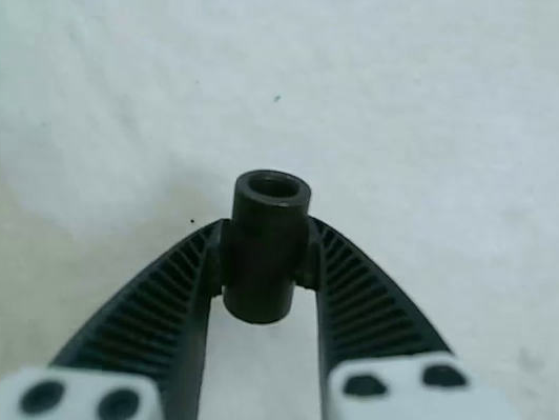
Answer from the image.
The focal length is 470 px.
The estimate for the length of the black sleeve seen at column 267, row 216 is 4 cm.
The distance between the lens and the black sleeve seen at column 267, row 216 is 11 cm.
